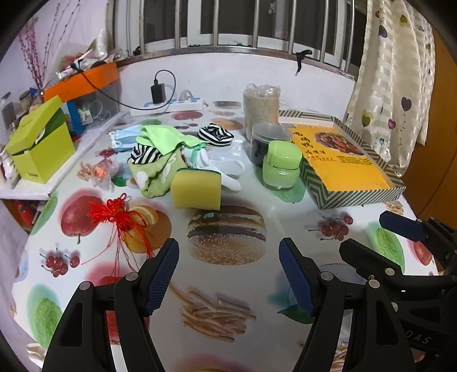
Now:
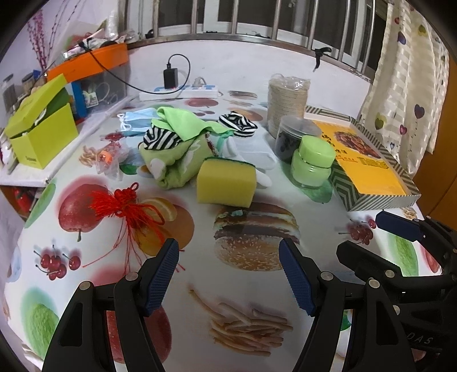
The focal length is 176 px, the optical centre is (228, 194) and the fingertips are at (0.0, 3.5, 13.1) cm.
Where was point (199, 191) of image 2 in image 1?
[173, 198]
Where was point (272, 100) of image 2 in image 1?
[247, 110]
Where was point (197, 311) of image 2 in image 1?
[171, 299]
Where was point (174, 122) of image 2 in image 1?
[155, 138]
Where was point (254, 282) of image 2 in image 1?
[221, 274]
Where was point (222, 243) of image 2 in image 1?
[194, 241]
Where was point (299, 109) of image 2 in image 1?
[271, 116]
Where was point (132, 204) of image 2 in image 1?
[121, 211]
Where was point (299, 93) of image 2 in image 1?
[269, 101]
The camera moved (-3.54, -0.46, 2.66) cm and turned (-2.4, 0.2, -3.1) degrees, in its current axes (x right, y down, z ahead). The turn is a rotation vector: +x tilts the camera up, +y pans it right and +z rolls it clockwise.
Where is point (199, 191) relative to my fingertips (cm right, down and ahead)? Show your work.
Same point in image 1: (173, 198)
Lens distortion: small
With the camera's turn undone = (173, 198) rotated by (2.4, -0.2, 3.1) degrees = (172, 188)
Parallax in x = 172 − 199 = -27 px
Pixels from centre = 172 − 228 = -56 px
Depth = (focal length × move right − pixels from centre × move ahead) / parallax = (176 × (-3.54) − (-56) × 2.66) / (-27) = (-623.04 − (-148.96)) / (-27) = -474.08 / (-27) = 17.6 cm
Right of the camera = (x − centre x) × depth / focal length = (199 − 228) × 17.6 / 176 = -2.9 cm
Down from the camera = (y − centre y) × depth / focal length = (191 − 194) × 17.6 / 176 = -0.3 cm
From the fingertips = (right, down, depth) − fingertips = (-2.9, -0.3, 17.6) − (0.0, 3.5, 13.1) = (-2.9, -3.8, 4.5) cm
Between the fingers? no
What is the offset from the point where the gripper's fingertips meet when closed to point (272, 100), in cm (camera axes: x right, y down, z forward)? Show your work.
Same point in image 1: (247, 110)
Lens distortion: too large to triangulate
Depth ≈ 27.8 cm
Right of the camera ≈ 8.1 cm
Down from the camera ≈ -16.9 cm
From the fingertips = (right, down, depth) − fingertips = (8.1, -16.9, 27.8) − (0.0, 3.5, 13.1) = (8.1, -20.4, 14.7) cm
Between the fingers? no
